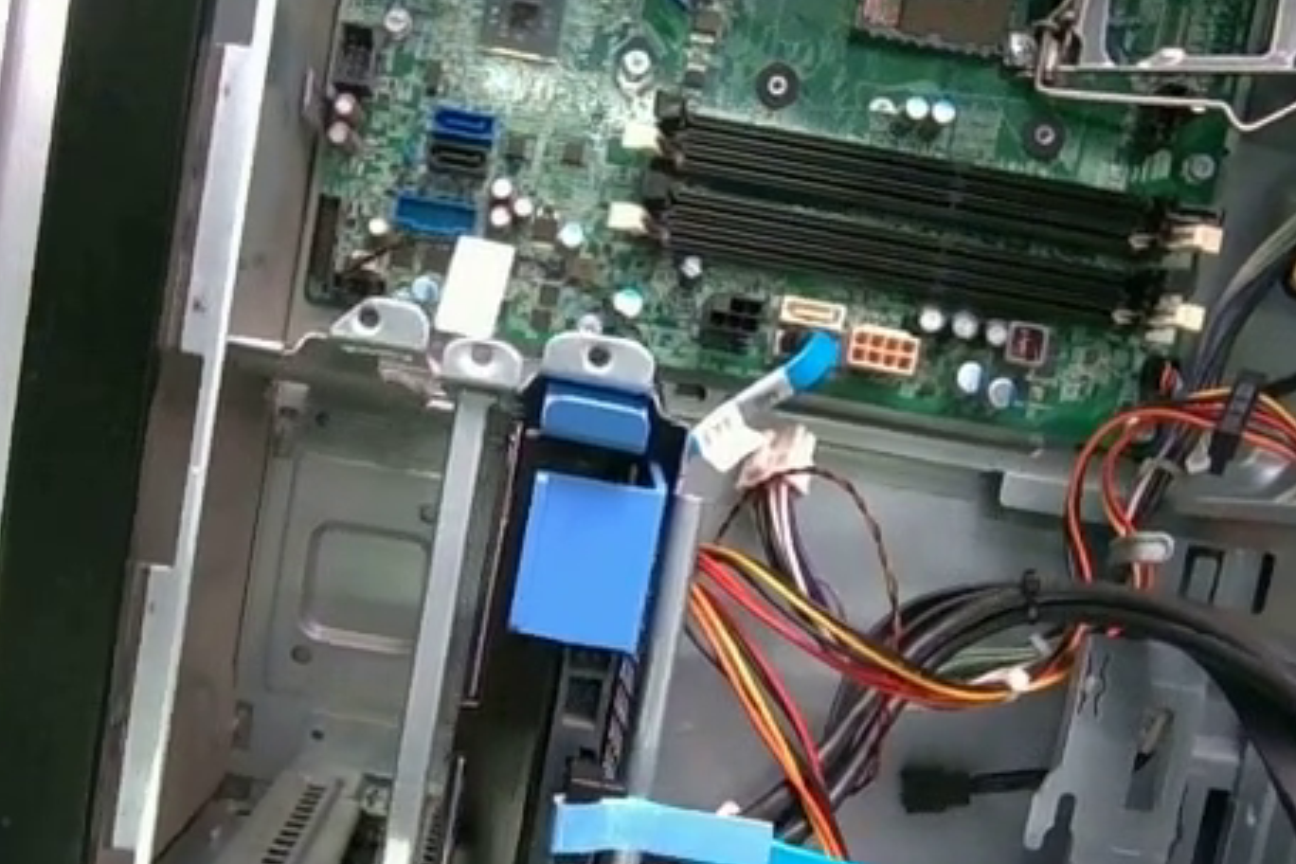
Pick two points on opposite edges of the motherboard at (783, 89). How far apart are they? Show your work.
Physical size ≈ 24.6 cm
Edges: (343, 19), (1224, 160)
Apparent size = √((1224 - 343)² + (160 - 19)²) = 892 px
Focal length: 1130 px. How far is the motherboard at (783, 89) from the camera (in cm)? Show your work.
Distance = focal length × physical size / apparent size = 1130 × 24.6 / 892 = 31.2 cm
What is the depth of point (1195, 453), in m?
0.308
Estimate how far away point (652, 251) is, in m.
0.310
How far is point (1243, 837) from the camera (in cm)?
32.3
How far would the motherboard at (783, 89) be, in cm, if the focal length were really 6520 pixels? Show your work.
Distance = focal length × physical size / apparent size = 6520 × 24.6 / 892 = 179.8 cm
